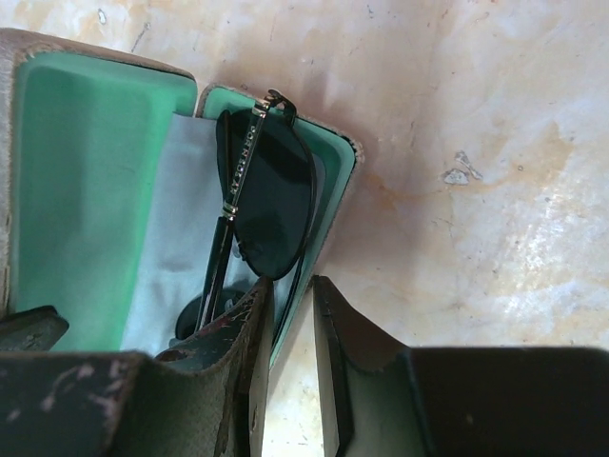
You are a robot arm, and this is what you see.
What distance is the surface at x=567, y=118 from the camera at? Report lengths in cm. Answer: 11.6 cm
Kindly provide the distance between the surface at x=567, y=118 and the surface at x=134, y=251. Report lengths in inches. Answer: 6.6 in
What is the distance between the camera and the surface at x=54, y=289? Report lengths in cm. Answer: 12.8 cm
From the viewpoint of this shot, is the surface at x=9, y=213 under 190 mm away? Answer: yes
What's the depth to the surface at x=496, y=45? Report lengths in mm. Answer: 118 mm
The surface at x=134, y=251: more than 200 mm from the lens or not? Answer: no
